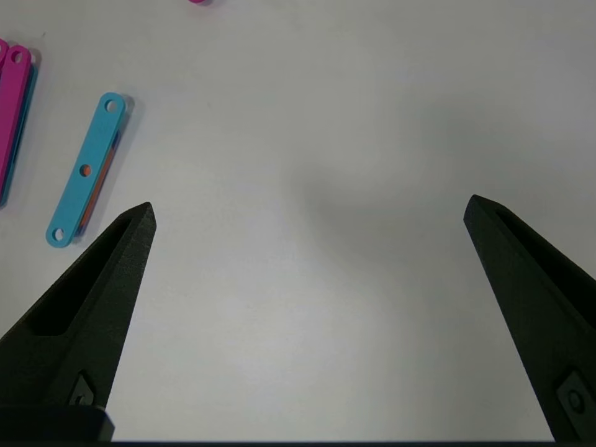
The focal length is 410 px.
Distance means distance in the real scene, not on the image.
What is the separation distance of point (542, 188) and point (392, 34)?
139 millimetres

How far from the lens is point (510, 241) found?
101mm

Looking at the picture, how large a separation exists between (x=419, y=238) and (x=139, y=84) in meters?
0.23

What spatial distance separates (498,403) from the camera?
0.25 meters

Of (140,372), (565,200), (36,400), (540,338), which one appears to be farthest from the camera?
(140,372)

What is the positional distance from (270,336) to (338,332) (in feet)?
0.15

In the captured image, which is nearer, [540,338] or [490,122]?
[540,338]

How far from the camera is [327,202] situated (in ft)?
0.90

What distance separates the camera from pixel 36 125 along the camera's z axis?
0.998ft

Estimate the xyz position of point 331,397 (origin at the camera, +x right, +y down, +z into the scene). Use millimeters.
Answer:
(22, 113, 262)

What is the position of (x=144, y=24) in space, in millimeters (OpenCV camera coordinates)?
(-115, -149, 299)

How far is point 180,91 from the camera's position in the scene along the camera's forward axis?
29.1cm

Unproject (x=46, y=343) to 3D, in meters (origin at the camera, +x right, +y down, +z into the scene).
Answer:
(-0.046, 0.022, 0.072)

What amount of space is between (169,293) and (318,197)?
12.4 centimetres

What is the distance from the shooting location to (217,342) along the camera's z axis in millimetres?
274

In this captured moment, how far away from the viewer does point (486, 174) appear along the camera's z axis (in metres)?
0.26

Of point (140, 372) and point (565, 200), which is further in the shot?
point (140, 372)

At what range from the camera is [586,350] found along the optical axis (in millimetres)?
75

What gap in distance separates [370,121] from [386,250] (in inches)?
3.40

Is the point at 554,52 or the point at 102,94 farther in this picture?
the point at 102,94

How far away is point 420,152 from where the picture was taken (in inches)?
10.57

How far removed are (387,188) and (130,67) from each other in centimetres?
20.8

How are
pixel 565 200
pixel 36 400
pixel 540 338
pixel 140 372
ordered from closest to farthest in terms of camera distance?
pixel 36 400
pixel 540 338
pixel 565 200
pixel 140 372
